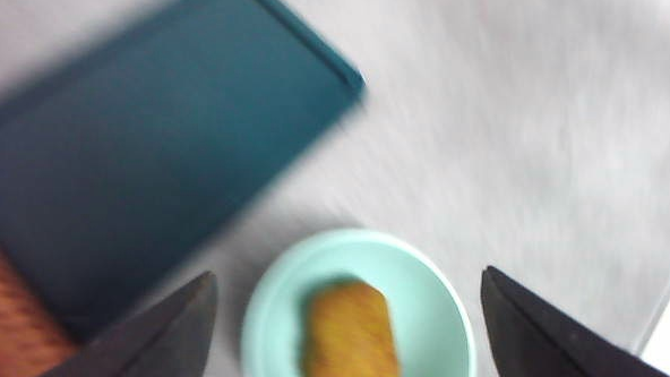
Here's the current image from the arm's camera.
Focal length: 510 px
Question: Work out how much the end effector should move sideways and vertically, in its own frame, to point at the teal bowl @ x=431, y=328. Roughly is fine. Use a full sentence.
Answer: To line the gripper up with the teal bowl @ x=431, y=328 in its own frame, it should move 48mm right and 136mm down.

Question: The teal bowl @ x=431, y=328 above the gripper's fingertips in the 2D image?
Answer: No.

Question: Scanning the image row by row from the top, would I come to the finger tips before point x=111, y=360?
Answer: Yes.

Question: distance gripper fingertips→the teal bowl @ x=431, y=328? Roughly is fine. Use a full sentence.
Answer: The gap from the gripper tips to the teal bowl is around 211mm.

